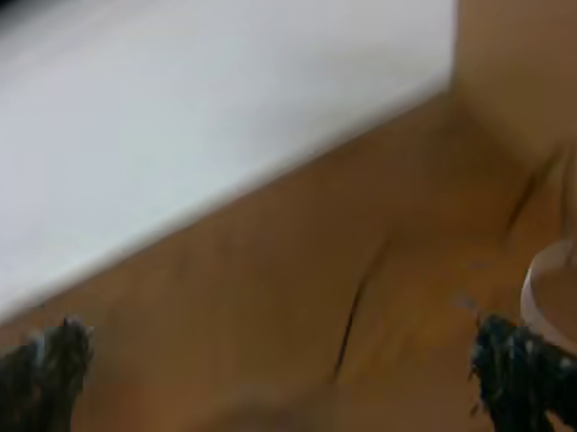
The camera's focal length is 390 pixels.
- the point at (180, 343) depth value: 581 millimeters
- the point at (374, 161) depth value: 631 millimeters
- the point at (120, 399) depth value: 568 millimeters
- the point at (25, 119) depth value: 444 millimeters
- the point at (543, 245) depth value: 508 millimeters
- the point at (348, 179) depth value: 629 millimeters
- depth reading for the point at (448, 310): 503 millimeters
